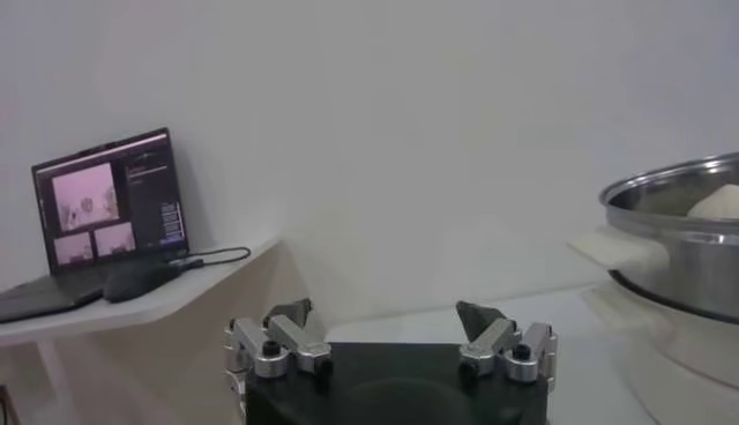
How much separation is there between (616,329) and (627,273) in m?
0.054

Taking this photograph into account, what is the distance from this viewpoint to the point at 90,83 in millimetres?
810

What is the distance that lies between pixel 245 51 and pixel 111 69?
12.33 inches

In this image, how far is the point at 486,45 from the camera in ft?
2.124

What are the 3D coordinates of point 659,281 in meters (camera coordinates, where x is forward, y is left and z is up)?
(0.297, -0.228, -0.053)

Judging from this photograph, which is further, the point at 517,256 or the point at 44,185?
the point at 44,185

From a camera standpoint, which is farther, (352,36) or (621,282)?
(352,36)

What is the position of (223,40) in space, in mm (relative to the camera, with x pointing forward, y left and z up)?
(738, 289, 338)

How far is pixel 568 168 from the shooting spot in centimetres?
65.0

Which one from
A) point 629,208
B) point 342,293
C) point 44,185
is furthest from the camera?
point 44,185

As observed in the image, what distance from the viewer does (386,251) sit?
0.733 meters

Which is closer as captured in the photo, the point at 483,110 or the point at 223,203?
the point at 483,110

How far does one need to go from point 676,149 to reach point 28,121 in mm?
1304

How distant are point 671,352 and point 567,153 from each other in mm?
411

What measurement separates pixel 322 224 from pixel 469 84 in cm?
37.4

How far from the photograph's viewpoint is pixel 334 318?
77.4 cm

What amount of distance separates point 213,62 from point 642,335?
31.55 inches

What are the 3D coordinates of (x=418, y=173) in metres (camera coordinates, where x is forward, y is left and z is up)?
(0.701, -0.087, 0.074)

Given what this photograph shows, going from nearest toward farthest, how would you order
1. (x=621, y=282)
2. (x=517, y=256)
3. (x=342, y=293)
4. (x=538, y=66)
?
(x=621, y=282) → (x=538, y=66) → (x=517, y=256) → (x=342, y=293)

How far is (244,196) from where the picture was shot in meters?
0.777

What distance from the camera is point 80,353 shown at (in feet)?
3.007

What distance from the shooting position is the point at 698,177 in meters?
0.418

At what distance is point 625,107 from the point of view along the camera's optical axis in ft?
2.035
